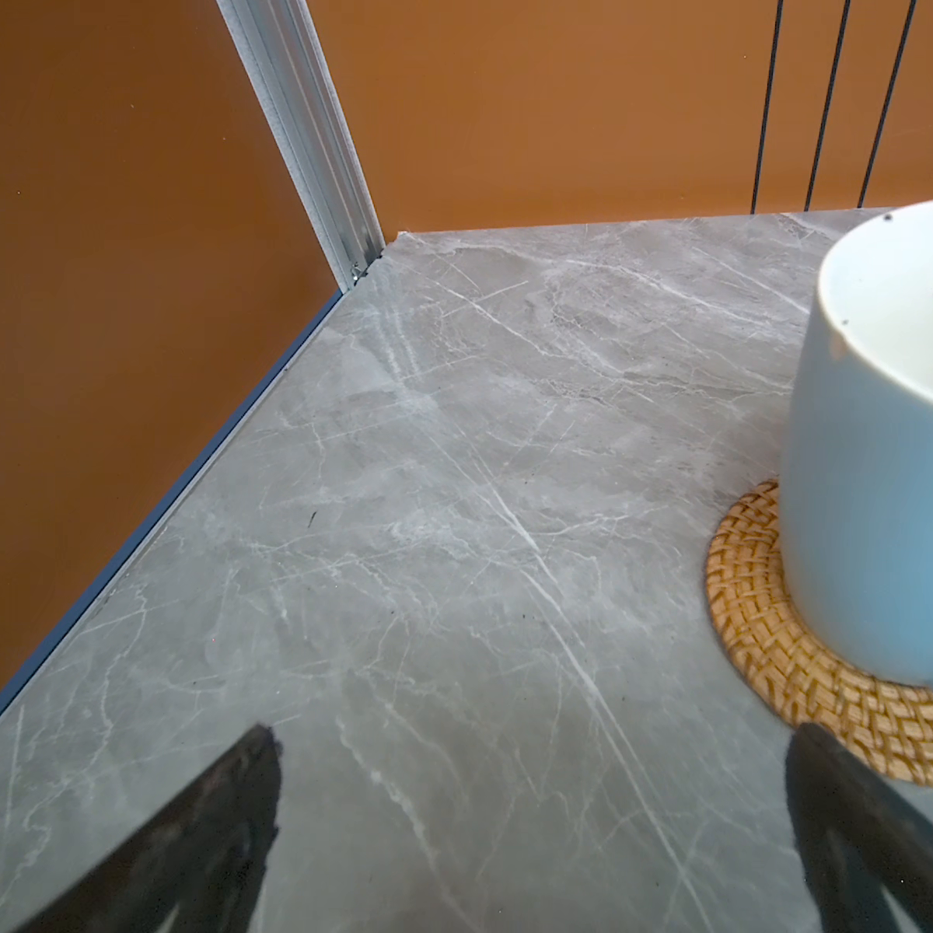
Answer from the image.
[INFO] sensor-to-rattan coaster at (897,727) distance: 148 mm
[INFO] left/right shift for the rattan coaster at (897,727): Right by 104 mm
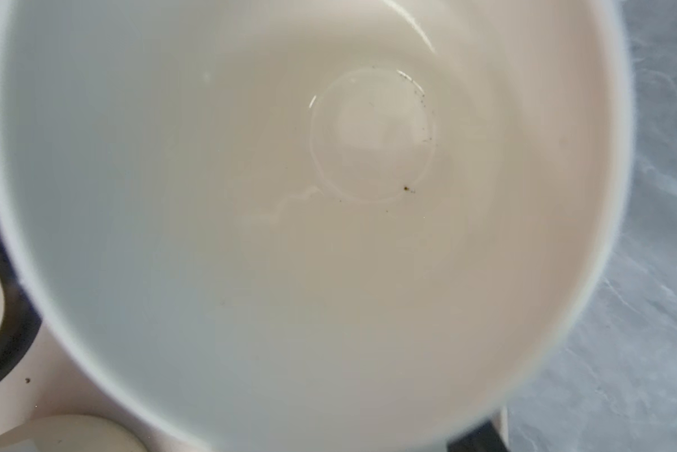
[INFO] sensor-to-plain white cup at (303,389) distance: 60 mm
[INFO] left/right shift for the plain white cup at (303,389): Left by 12 mm
